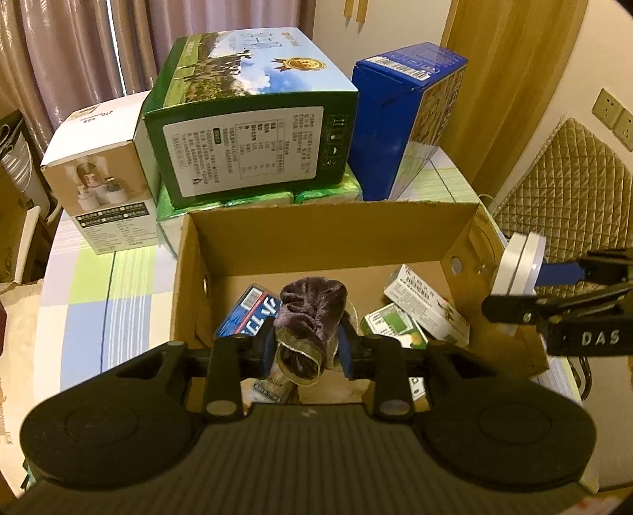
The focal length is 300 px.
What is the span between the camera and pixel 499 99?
0.56 meters

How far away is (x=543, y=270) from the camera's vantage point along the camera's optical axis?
17.5cm

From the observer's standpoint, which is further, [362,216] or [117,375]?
[362,216]

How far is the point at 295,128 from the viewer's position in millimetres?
270

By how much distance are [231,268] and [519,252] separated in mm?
313

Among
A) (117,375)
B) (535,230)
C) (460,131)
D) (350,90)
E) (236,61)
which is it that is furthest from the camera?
(535,230)

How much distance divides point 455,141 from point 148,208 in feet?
2.28

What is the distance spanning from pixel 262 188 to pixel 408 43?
52.3 cm

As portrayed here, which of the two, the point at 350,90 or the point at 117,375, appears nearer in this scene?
the point at 117,375

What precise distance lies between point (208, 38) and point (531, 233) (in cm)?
46.6

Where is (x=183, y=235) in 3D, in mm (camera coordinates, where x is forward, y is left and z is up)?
(255, 115, 14)

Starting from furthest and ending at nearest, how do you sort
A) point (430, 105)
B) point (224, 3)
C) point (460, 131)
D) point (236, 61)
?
point (224, 3) → point (460, 131) → point (430, 105) → point (236, 61)

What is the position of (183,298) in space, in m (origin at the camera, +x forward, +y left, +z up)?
(0.232, 0.105, -0.040)

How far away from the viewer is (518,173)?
0.79m

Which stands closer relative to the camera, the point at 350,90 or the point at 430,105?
the point at 350,90

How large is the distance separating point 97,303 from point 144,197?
169 millimetres

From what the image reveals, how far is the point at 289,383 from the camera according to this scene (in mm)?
285

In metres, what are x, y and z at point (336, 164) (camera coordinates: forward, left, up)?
(0.322, -0.031, 0.098)

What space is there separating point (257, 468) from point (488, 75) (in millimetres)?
757

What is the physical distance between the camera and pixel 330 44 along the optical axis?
0.89 meters

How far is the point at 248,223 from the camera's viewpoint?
295mm

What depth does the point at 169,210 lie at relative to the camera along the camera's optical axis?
1.028 feet

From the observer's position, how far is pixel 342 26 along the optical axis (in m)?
0.76
